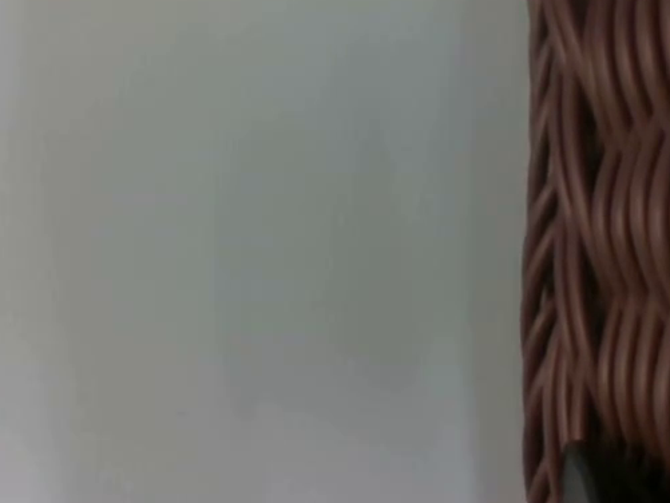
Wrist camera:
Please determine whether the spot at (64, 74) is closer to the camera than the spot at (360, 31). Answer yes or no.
Yes.

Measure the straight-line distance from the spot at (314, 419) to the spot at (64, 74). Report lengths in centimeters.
11.2 centimetres.

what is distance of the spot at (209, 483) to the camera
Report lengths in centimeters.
21.4 centimetres.

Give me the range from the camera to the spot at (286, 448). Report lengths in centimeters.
22.3 centimetres.

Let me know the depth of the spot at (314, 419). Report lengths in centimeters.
22.7 centimetres.

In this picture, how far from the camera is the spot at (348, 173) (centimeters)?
23.9 centimetres.

